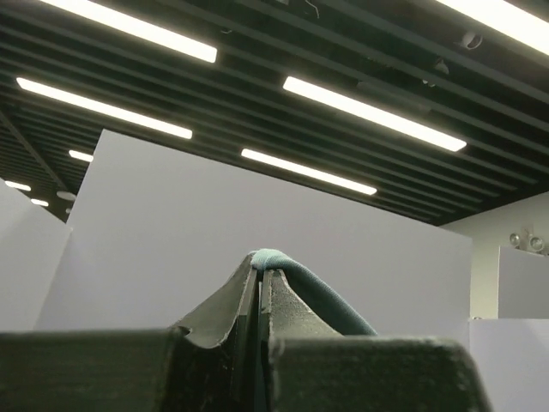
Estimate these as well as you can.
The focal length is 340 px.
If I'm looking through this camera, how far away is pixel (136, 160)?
0.86 metres.
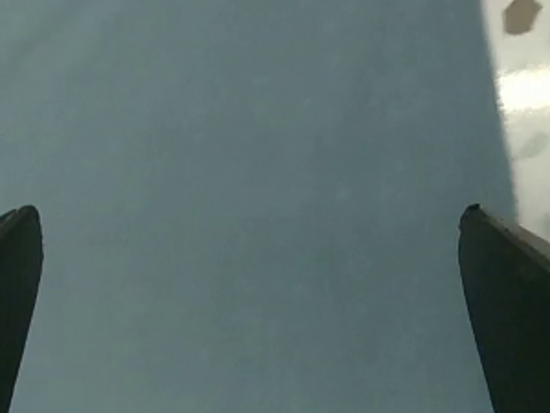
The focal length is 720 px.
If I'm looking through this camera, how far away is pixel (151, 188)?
0.35 metres.
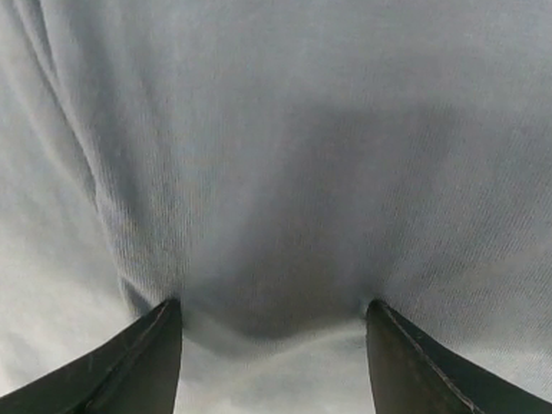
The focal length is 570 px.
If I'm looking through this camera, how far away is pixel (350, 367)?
0.16 metres.
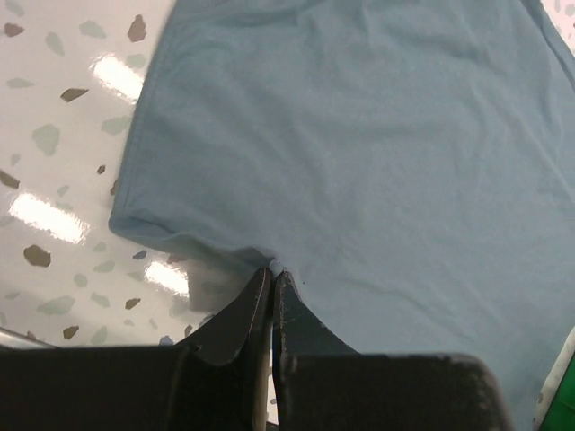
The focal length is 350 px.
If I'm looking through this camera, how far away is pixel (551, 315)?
0.52 metres.
